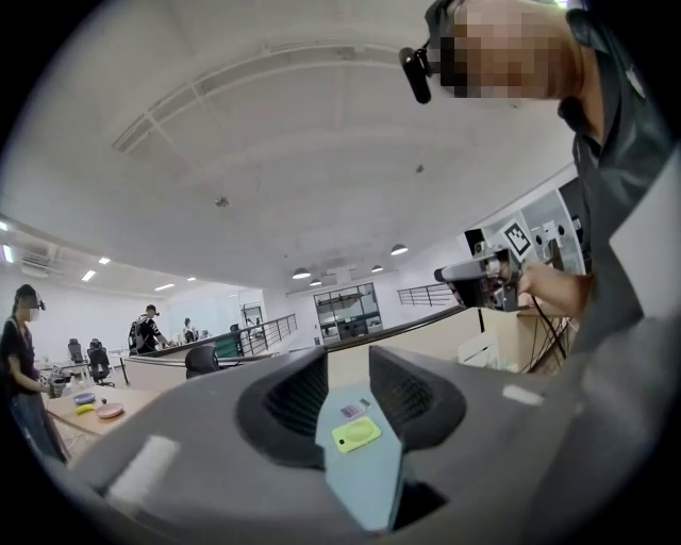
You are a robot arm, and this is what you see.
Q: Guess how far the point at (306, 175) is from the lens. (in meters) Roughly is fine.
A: 2.6 m.
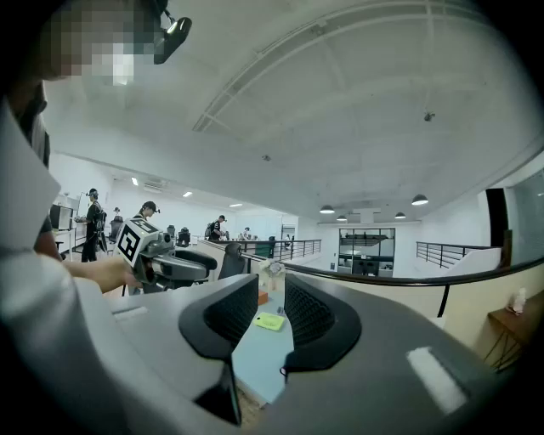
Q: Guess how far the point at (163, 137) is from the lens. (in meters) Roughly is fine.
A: 1.9 m.
